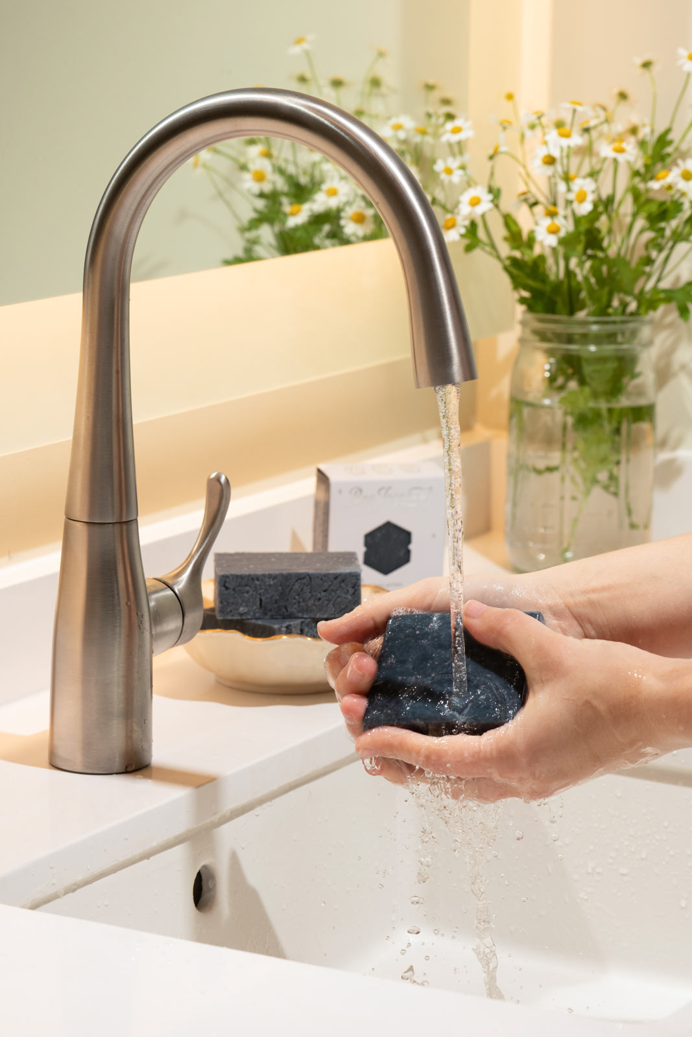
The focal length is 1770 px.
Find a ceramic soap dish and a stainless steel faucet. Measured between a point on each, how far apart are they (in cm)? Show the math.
Ceramic soap dish: pixel (264, 656), depth ≈ 100.1 cm
Stainless steel faucet: pixel (102, 415), depth ≈ 87.9 cm
Difference in the image plane ≈ 15.0 cm
Depth difference = 100.1 - 87.9 = 12.2 cm
Total distance = sqrt(difference in the image plane^2 + depth difference^2) = sqrt(15.0^2 + 12.2^2) = 19.3 cm
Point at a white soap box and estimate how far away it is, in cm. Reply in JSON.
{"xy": [383, 518], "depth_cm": 113.2}
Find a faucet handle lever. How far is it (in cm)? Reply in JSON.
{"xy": [198, 557], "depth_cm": 94.0}
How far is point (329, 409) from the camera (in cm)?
128.3
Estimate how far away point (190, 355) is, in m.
1.124
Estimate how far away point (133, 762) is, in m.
0.917
